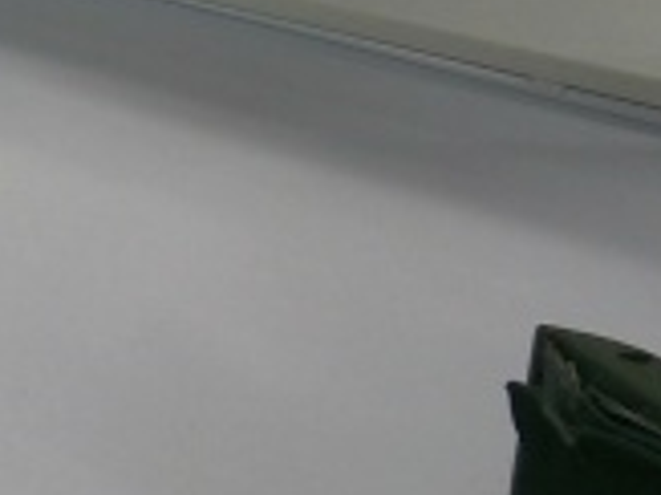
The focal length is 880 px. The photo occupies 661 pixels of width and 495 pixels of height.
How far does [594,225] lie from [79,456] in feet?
0.483

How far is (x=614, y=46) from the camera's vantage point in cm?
26.8

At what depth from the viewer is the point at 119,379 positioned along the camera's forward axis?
0.765 ft

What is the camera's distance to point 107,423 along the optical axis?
8.87 inches

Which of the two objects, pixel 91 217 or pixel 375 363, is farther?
pixel 91 217

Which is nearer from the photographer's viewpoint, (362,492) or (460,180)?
(362,492)

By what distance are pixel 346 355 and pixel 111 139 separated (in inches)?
4.53

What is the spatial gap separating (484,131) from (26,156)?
0.146 m

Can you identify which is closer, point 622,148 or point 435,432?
point 435,432

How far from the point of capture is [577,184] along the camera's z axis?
0.258 m

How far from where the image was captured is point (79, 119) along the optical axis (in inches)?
11.74

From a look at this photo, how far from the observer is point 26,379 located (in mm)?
236

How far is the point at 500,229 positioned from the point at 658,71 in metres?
0.058

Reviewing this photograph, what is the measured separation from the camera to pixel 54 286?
255 mm

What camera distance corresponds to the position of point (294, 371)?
23.1 centimetres

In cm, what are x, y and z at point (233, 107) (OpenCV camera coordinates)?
(-3.3, -4.5, 29.2)

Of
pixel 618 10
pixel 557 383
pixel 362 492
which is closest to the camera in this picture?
pixel 557 383

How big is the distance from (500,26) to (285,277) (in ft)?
0.323

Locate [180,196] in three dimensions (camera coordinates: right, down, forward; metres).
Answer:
(-0.047, -0.016, 0.272)

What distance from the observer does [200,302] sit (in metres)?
0.247

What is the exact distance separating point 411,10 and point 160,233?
0.103m

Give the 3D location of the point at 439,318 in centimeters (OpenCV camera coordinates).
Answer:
(2.7, 1.9, 23.6)

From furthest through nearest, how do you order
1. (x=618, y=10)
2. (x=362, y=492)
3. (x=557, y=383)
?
(x=618, y=10) > (x=362, y=492) > (x=557, y=383)
